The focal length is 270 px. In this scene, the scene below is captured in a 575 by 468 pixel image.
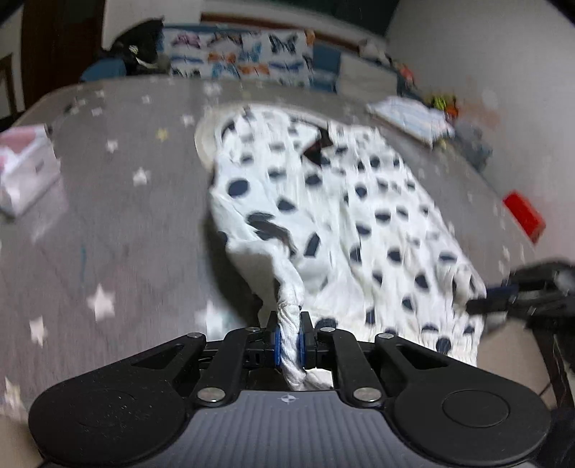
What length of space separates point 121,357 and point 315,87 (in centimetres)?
216.3

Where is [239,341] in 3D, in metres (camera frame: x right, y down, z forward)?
(-0.019, 0.033, 0.098)

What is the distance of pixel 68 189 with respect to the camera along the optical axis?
0.22 meters

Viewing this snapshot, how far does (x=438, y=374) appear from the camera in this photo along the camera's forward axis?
6.1 centimetres

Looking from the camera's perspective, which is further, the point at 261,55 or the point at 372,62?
the point at 372,62

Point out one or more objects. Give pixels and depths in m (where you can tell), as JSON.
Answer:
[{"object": "polka-dot garment", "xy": [341, 216]}, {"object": "star-print bed", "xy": [107, 216], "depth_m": 0.216}]

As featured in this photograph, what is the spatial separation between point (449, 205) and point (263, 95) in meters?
0.44

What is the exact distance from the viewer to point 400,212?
31.1 centimetres

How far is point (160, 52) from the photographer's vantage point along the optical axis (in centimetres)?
125.0

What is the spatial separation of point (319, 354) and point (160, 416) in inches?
2.54

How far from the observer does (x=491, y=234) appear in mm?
417

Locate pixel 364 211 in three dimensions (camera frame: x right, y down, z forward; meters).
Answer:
(0.081, -0.046, 0.284)

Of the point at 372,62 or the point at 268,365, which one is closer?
the point at 268,365

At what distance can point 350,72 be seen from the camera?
5.795 feet

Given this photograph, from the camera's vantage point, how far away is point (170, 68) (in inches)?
48.98

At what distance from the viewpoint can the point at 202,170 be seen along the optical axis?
0.29m

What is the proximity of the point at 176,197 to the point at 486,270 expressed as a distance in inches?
17.29

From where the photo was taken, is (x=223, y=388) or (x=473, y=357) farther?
(x=473, y=357)
